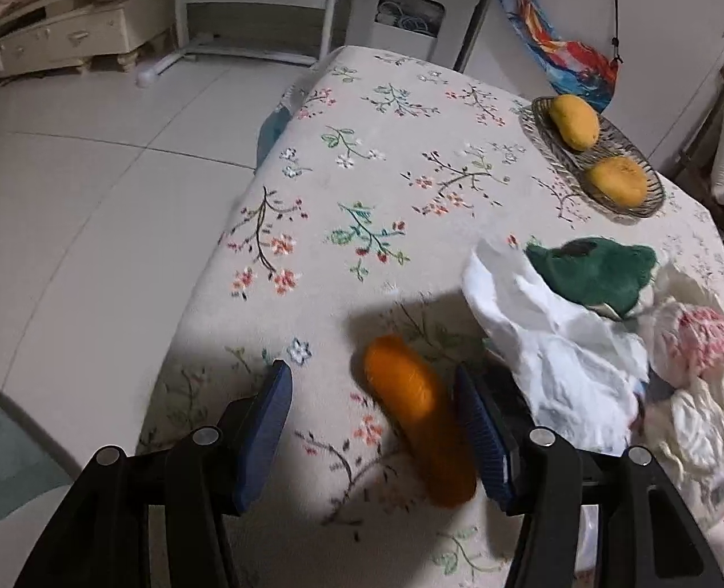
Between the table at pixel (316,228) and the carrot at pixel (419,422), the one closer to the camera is the carrot.
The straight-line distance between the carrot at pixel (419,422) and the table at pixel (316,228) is 9.5 cm.
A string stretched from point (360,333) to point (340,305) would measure 1.4 cm.
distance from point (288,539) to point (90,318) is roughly 64.4 cm
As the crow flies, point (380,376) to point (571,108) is 27.8 cm.
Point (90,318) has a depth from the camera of 51.8 cm.
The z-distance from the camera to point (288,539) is 9.6 cm.
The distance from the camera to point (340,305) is 14.2 cm.
